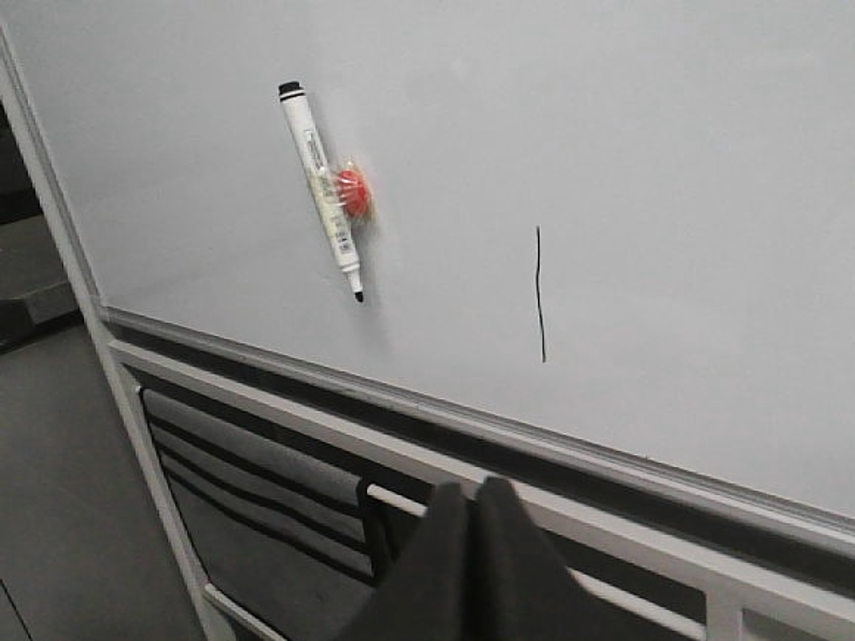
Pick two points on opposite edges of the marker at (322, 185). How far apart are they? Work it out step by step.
True span ≈ 13.7 cm
Endpoints: (288, 82), (362, 301)
Apparent span = √((362 − 288)² + (301 − 82)²) = 231 px
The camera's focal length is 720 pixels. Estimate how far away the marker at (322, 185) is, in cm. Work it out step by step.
Distance from the camera = focal length × true span / apparent span = 720 × 13.7 / 231 = 42.7 cm
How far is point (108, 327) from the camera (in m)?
0.828
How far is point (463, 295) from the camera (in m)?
0.427
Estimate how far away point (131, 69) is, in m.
0.567
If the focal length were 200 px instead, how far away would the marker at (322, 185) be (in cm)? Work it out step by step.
Distance from the camera = focal length × true span / apparent span = 200 × 13.7 / 231 = 11.9 cm
